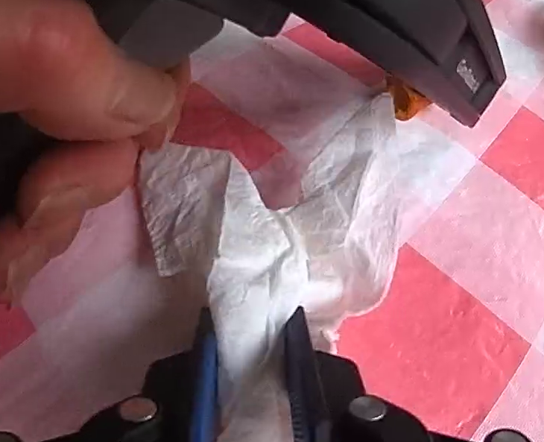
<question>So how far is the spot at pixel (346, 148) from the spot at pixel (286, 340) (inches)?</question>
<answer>2.4</answer>
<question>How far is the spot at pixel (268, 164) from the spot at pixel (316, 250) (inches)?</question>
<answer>2.0</answer>
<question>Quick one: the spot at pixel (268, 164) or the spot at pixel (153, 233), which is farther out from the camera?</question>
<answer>spot at pixel (268, 164)</answer>
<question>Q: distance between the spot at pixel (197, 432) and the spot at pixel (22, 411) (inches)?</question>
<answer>2.7</answer>
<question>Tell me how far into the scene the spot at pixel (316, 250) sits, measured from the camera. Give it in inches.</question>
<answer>4.8</answer>
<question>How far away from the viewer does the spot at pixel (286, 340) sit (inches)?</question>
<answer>4.2</answer>
